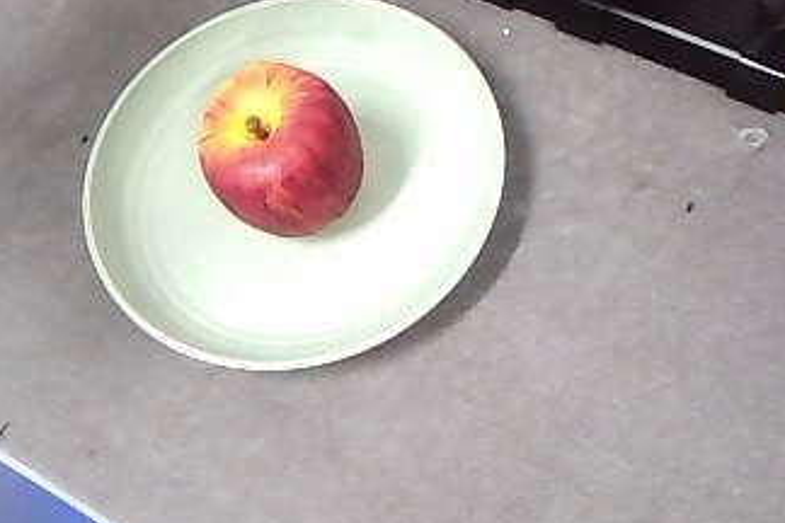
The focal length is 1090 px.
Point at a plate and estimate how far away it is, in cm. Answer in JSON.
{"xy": [294, 303], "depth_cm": 50.4}
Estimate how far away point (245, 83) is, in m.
0.475
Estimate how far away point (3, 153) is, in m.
0.566
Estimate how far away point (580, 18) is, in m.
0.523
